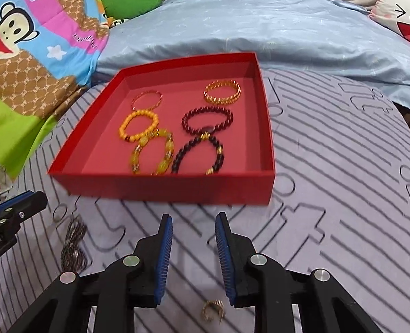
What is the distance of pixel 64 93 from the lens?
15.64 inches

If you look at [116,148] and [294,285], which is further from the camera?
[116,148]

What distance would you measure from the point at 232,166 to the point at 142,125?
0.494 feet

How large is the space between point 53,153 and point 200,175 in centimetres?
29.3

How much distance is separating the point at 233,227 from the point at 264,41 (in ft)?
1.262

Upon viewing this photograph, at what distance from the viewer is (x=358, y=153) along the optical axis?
0.203 meters

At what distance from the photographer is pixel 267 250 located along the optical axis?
0.162 m

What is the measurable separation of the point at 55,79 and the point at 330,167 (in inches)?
23.90

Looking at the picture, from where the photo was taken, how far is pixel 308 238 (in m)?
0.160

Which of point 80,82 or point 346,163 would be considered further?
point 80,82

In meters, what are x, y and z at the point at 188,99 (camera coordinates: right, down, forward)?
(-0.024, -0.103, 0.312)

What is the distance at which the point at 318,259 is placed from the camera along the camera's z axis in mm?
147

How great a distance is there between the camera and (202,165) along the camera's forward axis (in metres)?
0.227

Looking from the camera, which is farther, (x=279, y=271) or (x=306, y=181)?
(x=306, y=181)

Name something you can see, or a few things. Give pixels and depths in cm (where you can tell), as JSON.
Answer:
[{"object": "gold ring", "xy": [212, 311]}, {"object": "striped bedspread", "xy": [345, 178], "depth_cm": 18.8}]

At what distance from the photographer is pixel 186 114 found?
0.281 m

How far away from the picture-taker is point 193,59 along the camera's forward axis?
1.029ft

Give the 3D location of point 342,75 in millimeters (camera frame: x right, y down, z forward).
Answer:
(311, -203, 370)
